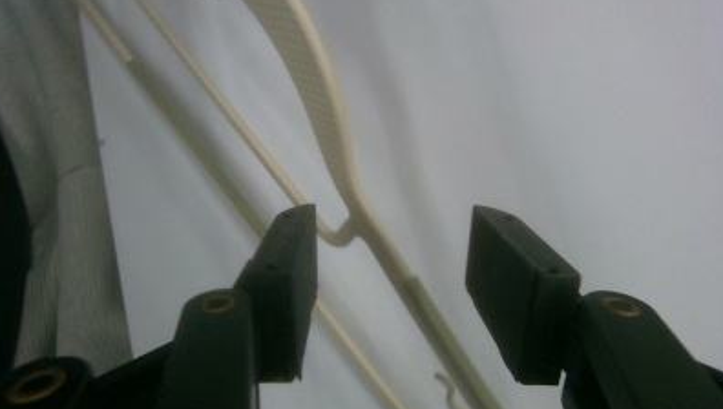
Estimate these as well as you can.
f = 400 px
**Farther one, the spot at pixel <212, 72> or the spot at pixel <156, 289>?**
the spot at pixel <212, 72>

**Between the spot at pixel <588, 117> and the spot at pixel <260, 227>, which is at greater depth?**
the spot at pixel <588, 117>

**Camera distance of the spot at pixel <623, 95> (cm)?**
27.7 cm

